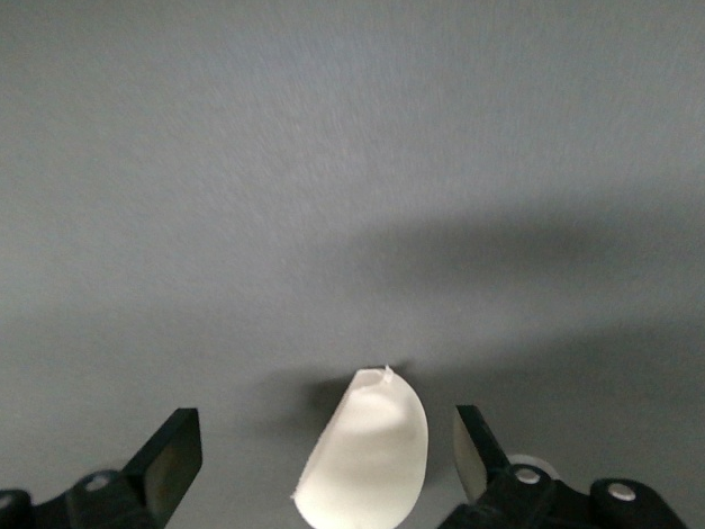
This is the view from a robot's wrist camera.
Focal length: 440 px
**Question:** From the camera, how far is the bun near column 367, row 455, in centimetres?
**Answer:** 16.5 centimetres

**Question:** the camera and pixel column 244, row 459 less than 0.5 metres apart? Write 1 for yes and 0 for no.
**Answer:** 1

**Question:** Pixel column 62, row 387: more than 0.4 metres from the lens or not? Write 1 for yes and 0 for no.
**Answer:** 0

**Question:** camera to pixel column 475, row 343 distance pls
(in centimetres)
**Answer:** 17.4 centimetres

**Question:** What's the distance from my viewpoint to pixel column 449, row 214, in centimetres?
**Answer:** 16.8 centimetres

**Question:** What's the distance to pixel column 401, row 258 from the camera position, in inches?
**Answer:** 6.8 inches

